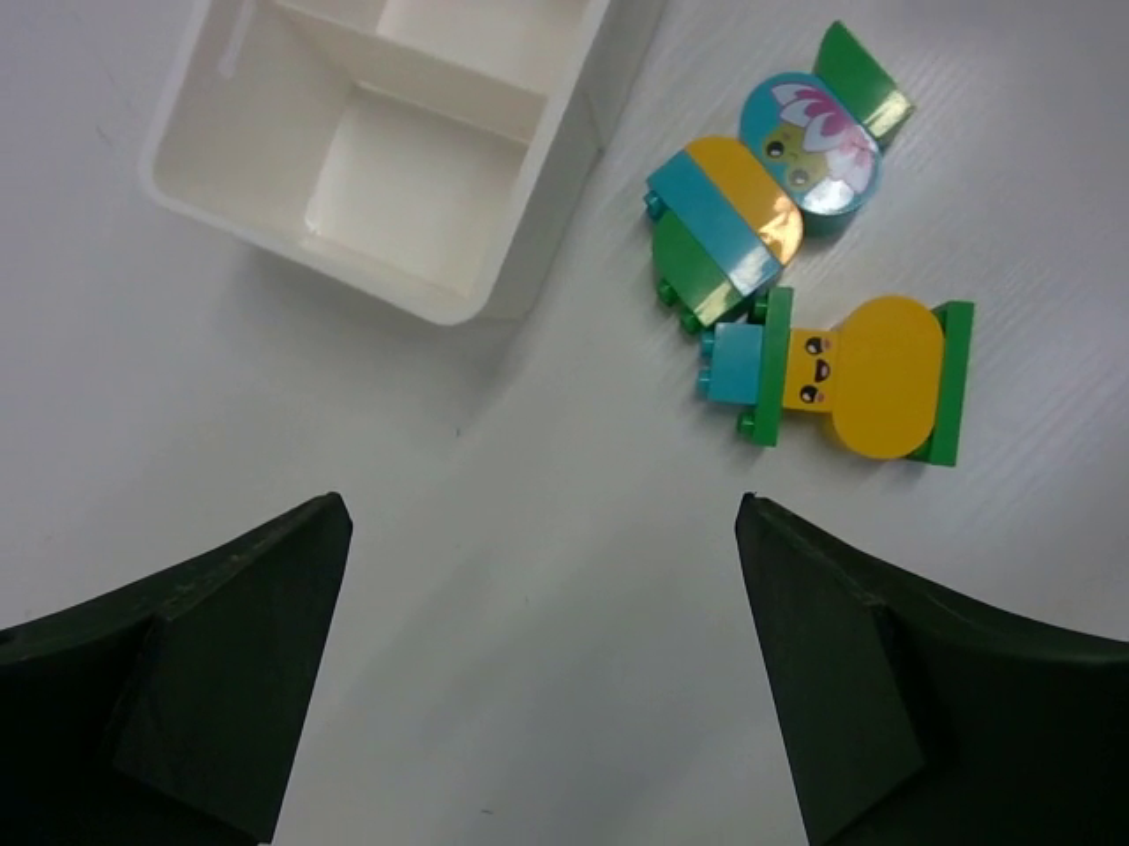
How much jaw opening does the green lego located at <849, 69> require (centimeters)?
1.9 cm

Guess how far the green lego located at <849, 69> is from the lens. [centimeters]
26.7 cm

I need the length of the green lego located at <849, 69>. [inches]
1.8 in

